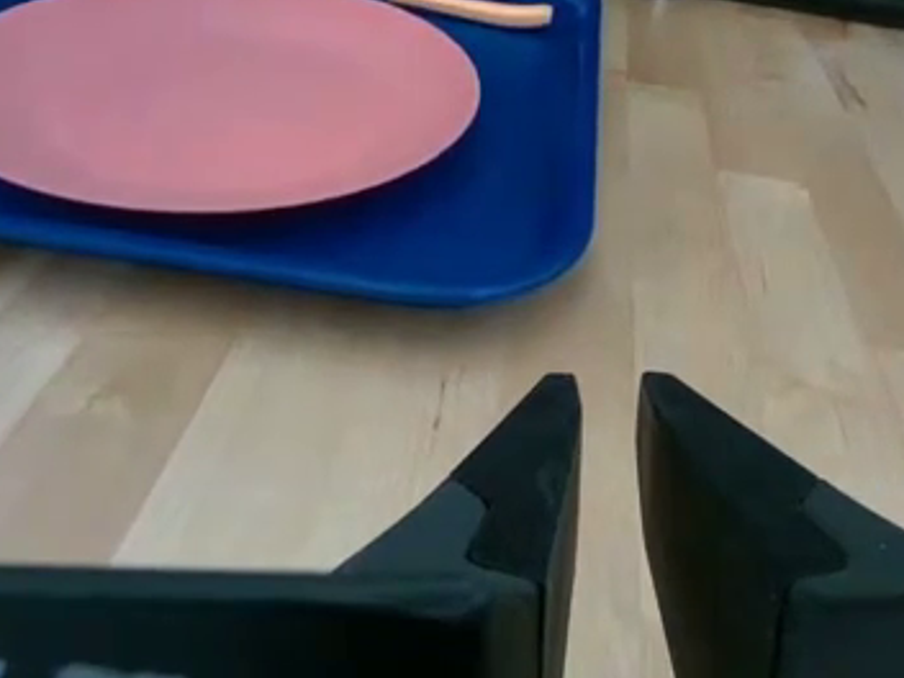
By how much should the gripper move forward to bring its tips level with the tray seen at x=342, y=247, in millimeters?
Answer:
235mm
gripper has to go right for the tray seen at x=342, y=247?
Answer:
nope
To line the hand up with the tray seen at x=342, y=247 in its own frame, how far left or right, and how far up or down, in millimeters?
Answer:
89mm to the left, 56mm down
